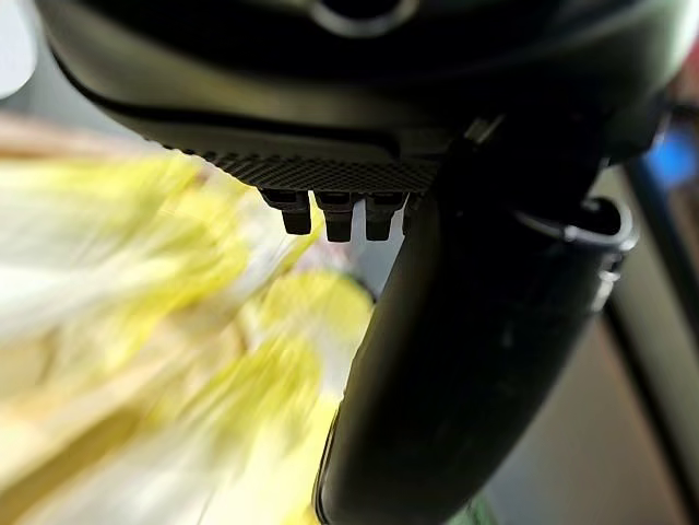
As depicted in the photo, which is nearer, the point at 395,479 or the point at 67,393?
the point at 395,479

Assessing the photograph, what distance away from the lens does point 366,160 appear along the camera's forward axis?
0.222 ft

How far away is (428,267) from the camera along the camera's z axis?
5.4 cm

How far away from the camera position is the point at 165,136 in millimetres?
63

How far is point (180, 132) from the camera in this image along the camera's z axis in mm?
62

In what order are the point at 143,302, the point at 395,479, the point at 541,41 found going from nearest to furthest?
the point at 541,41, the point at 395,479, the point at 143,302

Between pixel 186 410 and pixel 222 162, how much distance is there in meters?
0.151

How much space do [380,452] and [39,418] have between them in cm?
14.3

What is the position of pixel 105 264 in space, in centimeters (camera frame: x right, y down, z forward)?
(-12.8, -0.7, 16.1)

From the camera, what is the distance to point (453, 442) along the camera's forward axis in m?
0.061

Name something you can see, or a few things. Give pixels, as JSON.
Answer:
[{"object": "cabbages", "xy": [164, 329]}]

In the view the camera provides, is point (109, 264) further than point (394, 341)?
Yes

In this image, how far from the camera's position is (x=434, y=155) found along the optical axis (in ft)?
0.207

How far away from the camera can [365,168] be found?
0.071 m

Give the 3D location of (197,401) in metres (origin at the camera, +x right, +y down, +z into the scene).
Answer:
(-0.093, 0.068, 0.180)

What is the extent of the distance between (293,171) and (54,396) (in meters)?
0.158

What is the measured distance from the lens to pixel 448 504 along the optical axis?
6.8 cm

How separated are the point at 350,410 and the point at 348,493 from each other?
0.066 ft
